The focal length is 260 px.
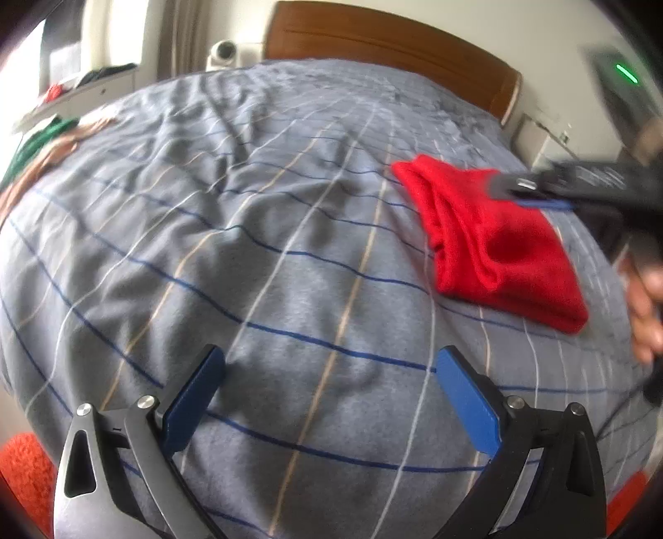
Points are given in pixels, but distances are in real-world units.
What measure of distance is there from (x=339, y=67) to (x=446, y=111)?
2.070 feet

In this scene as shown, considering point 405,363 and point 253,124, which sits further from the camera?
point 253,124

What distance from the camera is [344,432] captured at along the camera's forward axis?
0.099 m

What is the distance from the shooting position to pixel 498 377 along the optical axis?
0.126m

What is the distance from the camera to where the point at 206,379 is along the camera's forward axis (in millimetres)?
86

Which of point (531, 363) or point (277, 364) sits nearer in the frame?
point (277, 364)

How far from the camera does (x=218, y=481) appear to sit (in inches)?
2.93

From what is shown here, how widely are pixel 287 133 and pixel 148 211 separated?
0.217 m

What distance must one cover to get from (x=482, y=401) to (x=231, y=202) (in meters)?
0.193

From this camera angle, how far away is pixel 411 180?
0.817 ft

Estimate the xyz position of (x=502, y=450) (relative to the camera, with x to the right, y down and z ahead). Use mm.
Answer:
(46, 47, 44)

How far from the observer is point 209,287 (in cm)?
12.7

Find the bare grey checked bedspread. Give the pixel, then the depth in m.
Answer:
[257, 232], 0.160 m

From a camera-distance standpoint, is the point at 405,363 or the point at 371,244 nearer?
the point at 405,363

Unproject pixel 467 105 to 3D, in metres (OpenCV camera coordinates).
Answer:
(0.844, -1.034, 1.138)

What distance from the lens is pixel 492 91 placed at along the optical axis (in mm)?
1143

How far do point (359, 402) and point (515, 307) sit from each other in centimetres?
14.7

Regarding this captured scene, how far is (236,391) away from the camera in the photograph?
100 mm
